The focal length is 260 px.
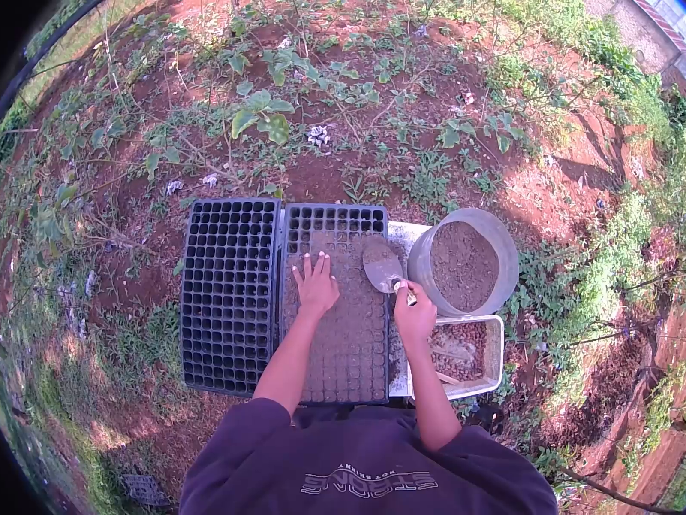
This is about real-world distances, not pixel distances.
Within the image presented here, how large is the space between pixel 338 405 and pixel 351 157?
1.37 m

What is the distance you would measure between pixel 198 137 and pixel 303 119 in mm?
821

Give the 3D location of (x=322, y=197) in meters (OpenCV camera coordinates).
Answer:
(-0.117, -0.337, 1.461)

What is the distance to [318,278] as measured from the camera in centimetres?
59.3

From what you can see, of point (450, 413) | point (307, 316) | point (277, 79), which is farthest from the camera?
point (277, 79)

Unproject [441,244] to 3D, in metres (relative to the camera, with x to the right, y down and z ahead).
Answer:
(0.242, -0.033, 0.620)

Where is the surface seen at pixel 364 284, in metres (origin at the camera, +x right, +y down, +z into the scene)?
(0.055, 0.069, 0.665)

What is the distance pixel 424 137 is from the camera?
1.66 m

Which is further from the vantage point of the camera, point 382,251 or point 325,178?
point 325,178

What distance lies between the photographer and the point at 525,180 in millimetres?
1687

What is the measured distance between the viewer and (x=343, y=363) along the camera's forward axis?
62.1 cm

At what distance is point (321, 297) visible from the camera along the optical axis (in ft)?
1.77

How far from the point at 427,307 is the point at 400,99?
24.63 inches

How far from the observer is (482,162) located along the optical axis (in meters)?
1.62

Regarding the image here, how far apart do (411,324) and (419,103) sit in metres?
2.00

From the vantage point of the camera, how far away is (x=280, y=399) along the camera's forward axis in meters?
0.36

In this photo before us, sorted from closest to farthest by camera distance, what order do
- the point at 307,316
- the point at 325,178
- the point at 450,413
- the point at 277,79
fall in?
the point at 450,413 → the point at 307,316 → the point at 277,79 → the point at 325,178

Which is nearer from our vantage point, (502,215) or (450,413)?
(450,413)

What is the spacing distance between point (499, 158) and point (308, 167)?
56.04 inches

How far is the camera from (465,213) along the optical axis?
1.882 ft

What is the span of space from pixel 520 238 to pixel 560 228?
0.52m

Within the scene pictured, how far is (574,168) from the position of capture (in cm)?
184.8

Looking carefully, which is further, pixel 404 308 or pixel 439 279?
pixel 439 279
